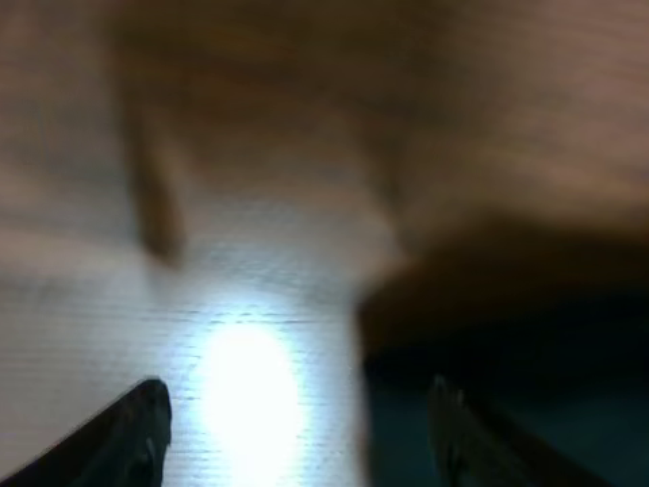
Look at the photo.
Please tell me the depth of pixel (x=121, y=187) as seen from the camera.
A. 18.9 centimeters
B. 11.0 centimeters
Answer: B
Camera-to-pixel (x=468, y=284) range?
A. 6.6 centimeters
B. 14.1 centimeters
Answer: B
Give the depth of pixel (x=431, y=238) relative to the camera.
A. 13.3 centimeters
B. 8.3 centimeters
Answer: A
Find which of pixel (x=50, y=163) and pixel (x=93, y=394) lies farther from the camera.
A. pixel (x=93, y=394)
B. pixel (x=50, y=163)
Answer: A
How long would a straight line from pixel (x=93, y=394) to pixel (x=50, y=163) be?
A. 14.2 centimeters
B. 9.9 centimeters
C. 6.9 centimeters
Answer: C
